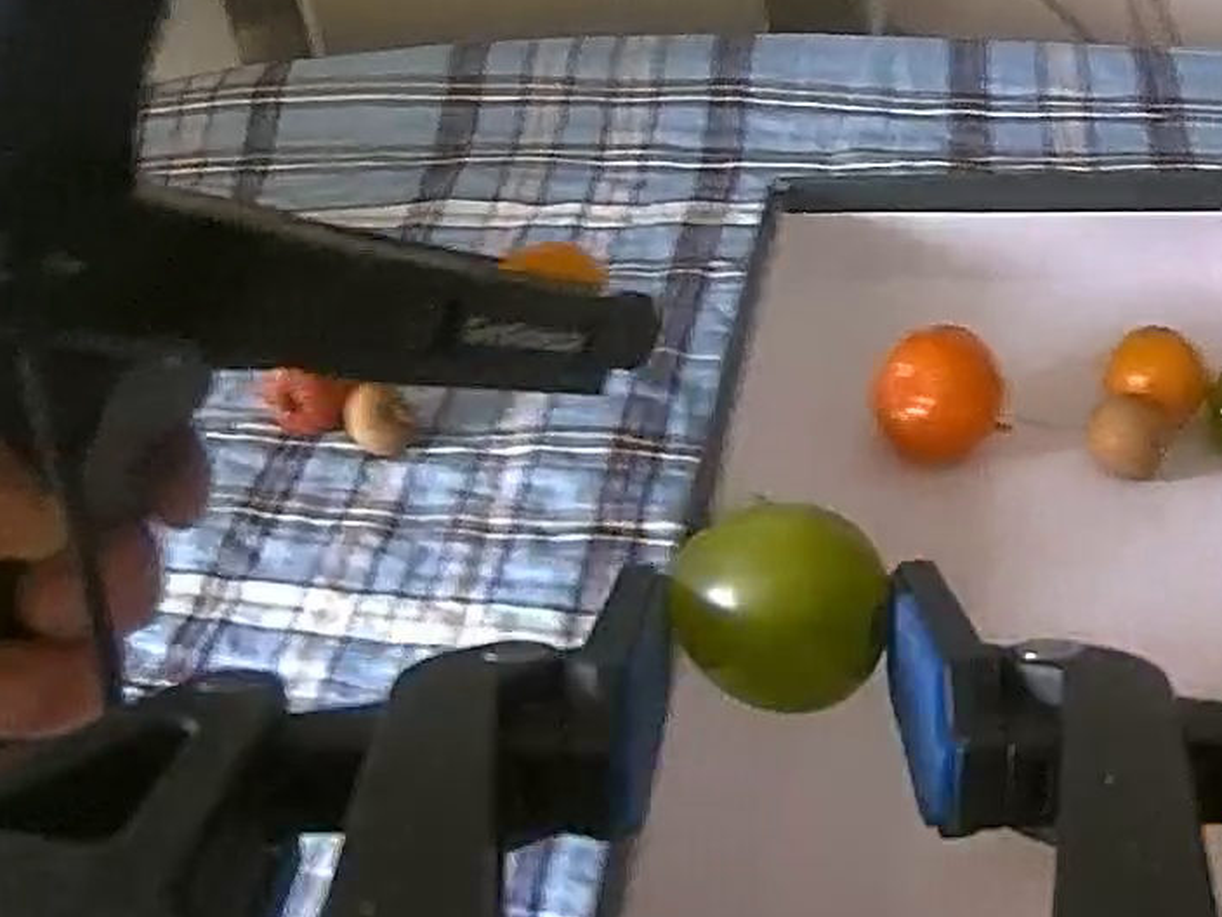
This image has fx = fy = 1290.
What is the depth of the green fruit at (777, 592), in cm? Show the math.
Physical size: about 2.2 cm
Edges: (771, 709), (783, 504)
Size in the image = sqrt((783 - 771)^2 + (709 - 504)^2) = 205 px
Distance from the camera = focal length * physical size / size in the image = 1290 * 2.2 / 205 = 13.8 cm
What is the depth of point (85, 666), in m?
0.184
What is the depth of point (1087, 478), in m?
0.372
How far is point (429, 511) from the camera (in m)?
0.396
